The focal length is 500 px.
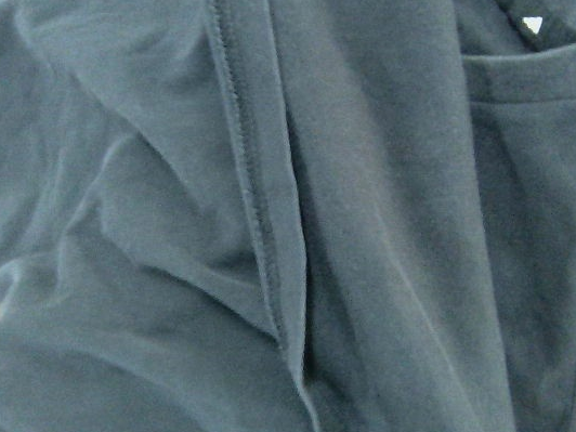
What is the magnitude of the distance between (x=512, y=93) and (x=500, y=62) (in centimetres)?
1.1

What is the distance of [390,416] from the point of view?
0.512 feet

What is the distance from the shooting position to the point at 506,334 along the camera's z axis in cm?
16.6

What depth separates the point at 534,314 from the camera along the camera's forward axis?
0.162 meters

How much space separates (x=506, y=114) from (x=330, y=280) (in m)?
0.079

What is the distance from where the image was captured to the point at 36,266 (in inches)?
9.37

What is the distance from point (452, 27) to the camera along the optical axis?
166 millimetres

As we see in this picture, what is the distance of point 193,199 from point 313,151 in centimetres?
6.0

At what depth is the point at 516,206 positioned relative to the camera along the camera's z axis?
0.164 m

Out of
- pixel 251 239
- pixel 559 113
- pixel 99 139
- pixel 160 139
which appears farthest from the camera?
pixel 99 139

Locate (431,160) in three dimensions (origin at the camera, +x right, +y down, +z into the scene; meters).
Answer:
(0.047, -0.018, 0.164)

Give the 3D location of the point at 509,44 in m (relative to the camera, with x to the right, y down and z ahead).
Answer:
(0.073, -0.056, 0.164)

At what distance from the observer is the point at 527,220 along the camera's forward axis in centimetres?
16.2

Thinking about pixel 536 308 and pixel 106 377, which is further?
pixel 106 377

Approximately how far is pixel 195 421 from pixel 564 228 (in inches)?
5.88

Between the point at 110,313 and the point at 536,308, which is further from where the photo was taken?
the point at 110,313

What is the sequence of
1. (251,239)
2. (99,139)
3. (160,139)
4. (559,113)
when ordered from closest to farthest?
(559,113)
(251,239)
(160,139)
(99,139)

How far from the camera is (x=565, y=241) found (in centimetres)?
15.6

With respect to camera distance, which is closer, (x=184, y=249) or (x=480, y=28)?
(x=480, y=28)

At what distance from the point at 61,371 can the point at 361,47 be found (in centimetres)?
17.4

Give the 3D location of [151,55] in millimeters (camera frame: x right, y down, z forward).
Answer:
(-60, -71, 220)

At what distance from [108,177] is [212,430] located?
11.4 cm

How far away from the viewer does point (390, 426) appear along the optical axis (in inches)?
6.17
